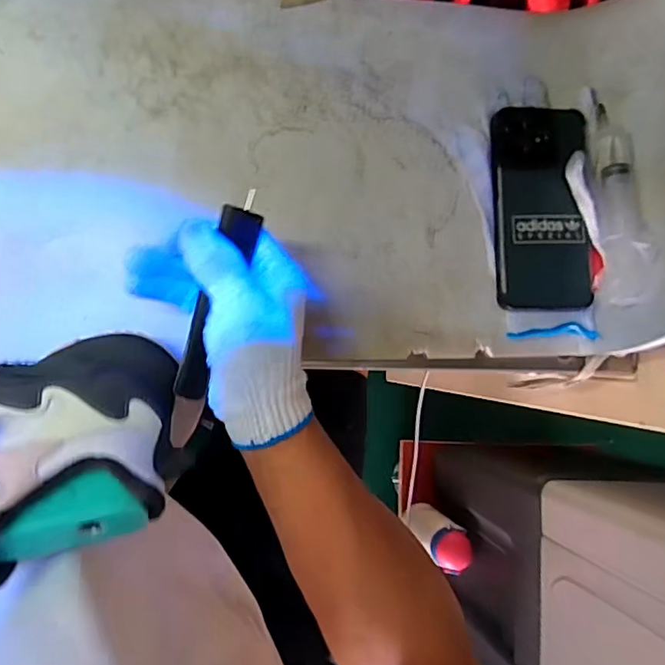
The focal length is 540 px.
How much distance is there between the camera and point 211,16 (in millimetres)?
405

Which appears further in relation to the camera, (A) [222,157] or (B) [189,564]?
(B) [189,564]

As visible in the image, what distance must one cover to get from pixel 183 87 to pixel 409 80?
0.185 meters

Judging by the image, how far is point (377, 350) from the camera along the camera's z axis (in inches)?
17.05

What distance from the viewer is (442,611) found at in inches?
14.88

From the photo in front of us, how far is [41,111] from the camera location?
0.375m

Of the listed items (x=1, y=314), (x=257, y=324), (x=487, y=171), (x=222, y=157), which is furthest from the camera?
(x=487, y=171)

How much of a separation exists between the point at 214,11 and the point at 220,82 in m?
0.055

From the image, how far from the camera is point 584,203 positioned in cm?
44.0

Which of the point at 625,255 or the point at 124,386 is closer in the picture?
the point at 124,386

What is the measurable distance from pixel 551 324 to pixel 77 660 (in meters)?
0.401

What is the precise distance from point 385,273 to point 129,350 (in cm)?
20.8

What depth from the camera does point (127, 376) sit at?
0.343 metres

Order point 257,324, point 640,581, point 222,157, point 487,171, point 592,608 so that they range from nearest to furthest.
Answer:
point 257,324 < point 222,157 < point 487,171 < point 640,581 < point 592,608

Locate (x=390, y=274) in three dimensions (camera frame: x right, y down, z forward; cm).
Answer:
(4.6, -4.8, 43.9)

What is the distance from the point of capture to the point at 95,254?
384 millimetres

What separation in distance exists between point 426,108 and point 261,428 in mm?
295

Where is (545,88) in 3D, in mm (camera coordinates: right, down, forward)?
(179, -207, 466)

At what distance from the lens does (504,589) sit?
82.6 cm

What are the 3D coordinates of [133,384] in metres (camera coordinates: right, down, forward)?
(-0.130, 0.034, 0.339)

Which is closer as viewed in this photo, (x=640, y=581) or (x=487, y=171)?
(x=487, y=171)

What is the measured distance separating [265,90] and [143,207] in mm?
134

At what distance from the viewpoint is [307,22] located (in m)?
0.424
